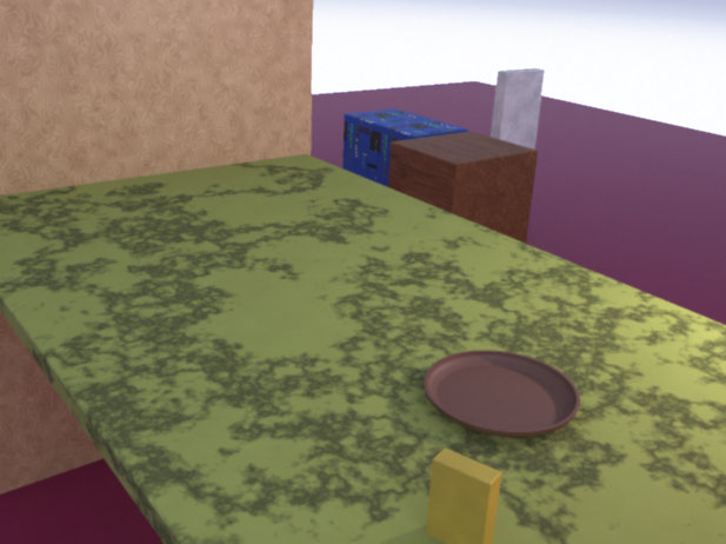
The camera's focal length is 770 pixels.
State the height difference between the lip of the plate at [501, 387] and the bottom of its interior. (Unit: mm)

12

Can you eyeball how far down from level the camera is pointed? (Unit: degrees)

23

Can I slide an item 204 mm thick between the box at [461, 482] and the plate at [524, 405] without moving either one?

No.

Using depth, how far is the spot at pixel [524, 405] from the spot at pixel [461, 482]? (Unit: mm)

234

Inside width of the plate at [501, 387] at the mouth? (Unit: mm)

155

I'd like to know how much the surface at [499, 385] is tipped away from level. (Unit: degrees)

0

